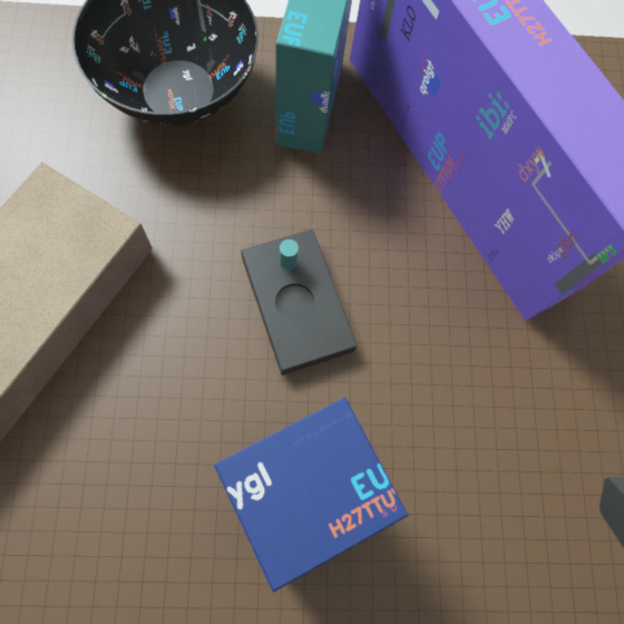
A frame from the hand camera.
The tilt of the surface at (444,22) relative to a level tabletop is 90°.
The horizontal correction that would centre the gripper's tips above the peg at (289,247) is 145 millimetres.
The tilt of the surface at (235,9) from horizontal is 70°.
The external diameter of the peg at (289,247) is 11 millimetres.
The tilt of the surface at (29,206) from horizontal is 0°.
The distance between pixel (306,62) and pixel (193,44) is 132 millimetres.
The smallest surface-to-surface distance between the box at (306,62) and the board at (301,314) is 64 millimetres.
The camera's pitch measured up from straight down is 18°.
